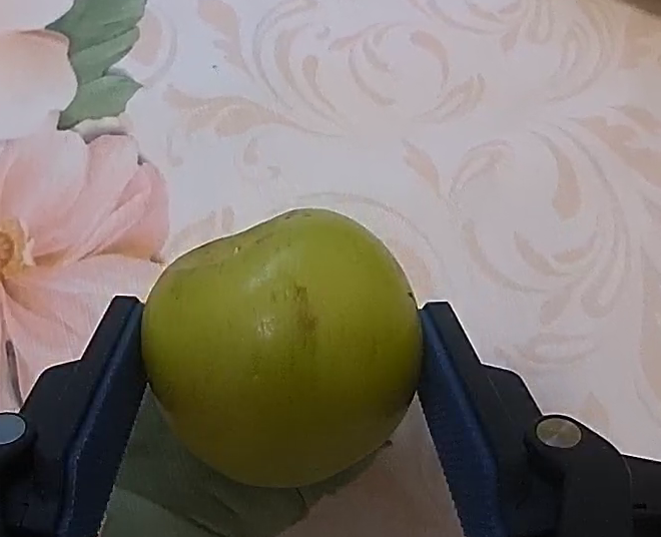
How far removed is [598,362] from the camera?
149 millimetres

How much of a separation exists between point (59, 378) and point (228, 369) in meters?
0.027

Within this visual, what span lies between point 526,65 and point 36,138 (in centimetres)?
14.8

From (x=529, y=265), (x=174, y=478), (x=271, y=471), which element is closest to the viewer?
(x=271, y=471)

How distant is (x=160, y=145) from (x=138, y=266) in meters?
0.035

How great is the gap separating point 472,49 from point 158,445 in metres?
0.142

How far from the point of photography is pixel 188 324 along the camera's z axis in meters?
0.098

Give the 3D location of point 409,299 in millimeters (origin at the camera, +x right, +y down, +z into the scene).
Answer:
(14, 6, 114)

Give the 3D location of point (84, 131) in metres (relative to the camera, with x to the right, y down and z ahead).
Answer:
(-0.069, -0.037, 0.160)

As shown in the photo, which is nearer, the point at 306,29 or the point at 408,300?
the point at 408,300

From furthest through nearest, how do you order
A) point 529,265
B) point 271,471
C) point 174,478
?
point 529,265
point 174,478
point 271,471

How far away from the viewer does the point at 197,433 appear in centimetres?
10.0

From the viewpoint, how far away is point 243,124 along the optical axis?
6.45 inches

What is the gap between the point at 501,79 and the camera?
174 mm

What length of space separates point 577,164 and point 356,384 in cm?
10.6

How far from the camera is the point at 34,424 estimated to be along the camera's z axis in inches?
3.11

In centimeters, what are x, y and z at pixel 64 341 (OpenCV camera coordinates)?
(-6.5, 2.0, 14.2)

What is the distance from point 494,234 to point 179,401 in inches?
3.74

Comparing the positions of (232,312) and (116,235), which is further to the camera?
(116,235)

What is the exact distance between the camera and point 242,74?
16.9 centimetres

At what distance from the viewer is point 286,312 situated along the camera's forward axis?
0.097 m

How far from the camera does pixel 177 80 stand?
16.7 cm

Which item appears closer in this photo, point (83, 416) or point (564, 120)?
point (83, 416)
